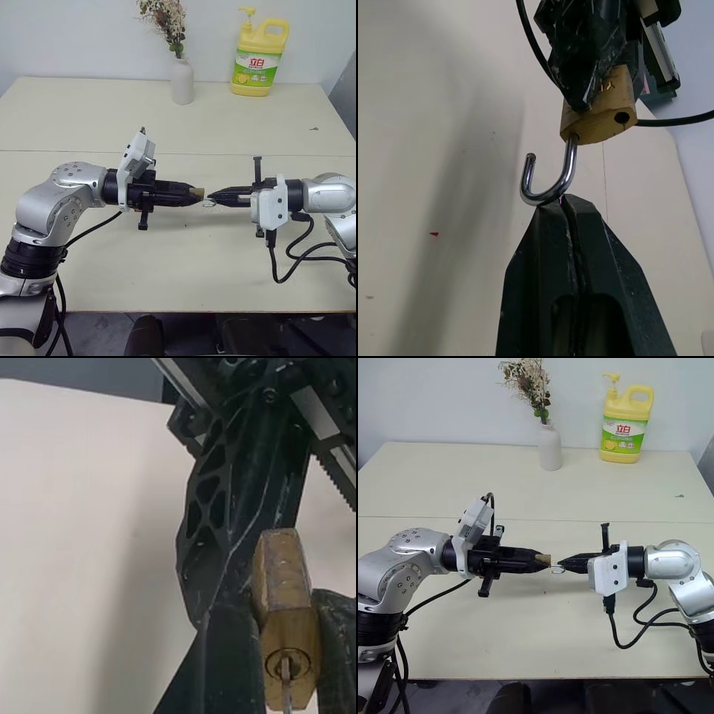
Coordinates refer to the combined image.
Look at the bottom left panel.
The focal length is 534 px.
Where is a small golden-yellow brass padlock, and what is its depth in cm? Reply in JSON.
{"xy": [285, 618], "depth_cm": 8.9}
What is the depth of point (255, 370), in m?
0.146
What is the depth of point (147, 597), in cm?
32.0
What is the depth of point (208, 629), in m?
0.083
